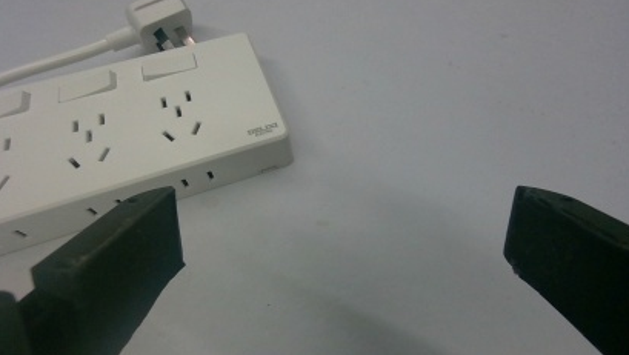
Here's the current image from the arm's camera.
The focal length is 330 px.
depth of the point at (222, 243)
Depth: 15.7 centimetres.
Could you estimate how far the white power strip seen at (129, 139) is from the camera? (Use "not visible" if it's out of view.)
15.9 centimetres or so.
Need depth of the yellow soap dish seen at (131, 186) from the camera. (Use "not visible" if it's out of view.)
not visible
